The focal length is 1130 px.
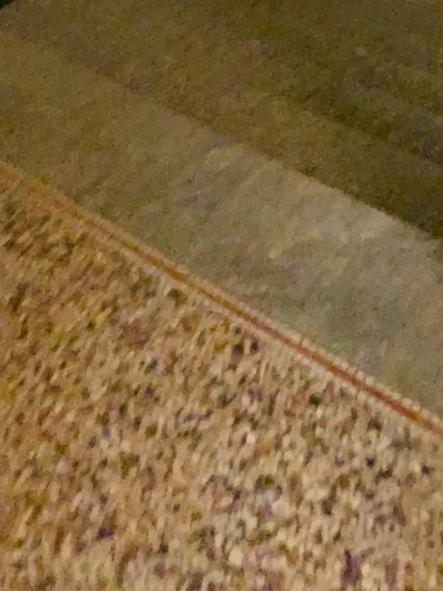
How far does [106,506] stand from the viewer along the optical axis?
1.63 meters

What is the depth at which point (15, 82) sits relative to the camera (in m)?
2.37

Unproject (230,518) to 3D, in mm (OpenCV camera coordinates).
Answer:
(13, 296, 1590)

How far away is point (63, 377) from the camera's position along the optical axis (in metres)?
1.80

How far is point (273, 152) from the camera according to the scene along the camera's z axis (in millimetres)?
2304

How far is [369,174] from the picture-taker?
7.41ft

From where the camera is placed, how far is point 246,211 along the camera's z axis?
2.00 meters

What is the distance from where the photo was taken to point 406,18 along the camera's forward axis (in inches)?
148

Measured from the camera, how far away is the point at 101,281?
1.94m

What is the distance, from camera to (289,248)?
192 cm

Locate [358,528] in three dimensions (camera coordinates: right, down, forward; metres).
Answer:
(0.18, 0.30, 1.55)

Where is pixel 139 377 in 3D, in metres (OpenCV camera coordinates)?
(-0.13, 0.12, 1.78)
